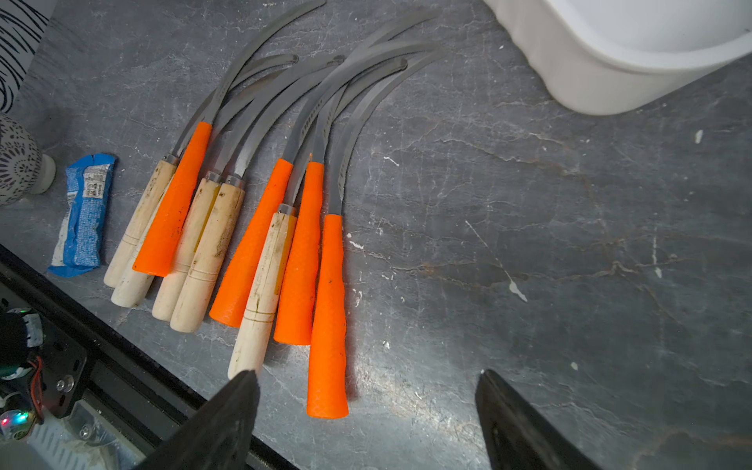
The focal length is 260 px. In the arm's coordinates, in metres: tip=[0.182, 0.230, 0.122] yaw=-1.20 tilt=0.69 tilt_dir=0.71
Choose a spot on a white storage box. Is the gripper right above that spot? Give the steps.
White storage box: at (612, 53)
Where the gripper would land: (410, 333)
Error right in the picture ≈ 0.109 m
Error up in the picture ≈ 0.137 m
Picture right, in the arm's axes = (cos(yaw), sin(yaw)) = (cos(-1.20), sin(-1.20)) = (0.362, -0.932)
Picture up, in the arm's axes = (-sin(yaw), cos(yaw)) = (0.932, 0.362)
Move = error right × picture right + error up × picture up = 0.109 × (0.362, -0.932) + 0.137 × (0.932, 0.362) = (0.167, -0.052) m
Goal = tip + move = (0.182, 0.230) + (0.167, -0.052) = (0.349, 0.178) m
Length of the move = √(0.167² + (-0.052)²) = 0.175 m
Lined up (within 0.02 m)? 0.175 ≥ 0.02, so no
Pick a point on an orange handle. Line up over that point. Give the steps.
Orange handle: at (233, 292)
Where the gripper would land: (410, 333)
Error right in the picture ≈ -0.148 m
Error up in the picture ≈ 0.026 m
Picture right, in the arm's axes = (cos(yaw), sin(yaw)) = (cos(-1.20), sin(-1.20)) = (0.362, -0.932)
Picture up, in the arm's axes = (-sin(yaw), cos(yaw)) = (0.932, 0.362)
Move = error right × picture right + error up × picture up = -0.148 × (0.362, -0.932) + 0.026 × (0.932, 0.362) = (-0.029, 0.147) m
Goal = tip + move = (0.182, 0.230) + (-0.029, 0.147) = (0.153, 0.377) m
Length of the move = √((-0.029)² + 0.147²) = 0.150 m
Lined up before moving (within 0.02 m)? 0.150 ≥ 0.02, so no
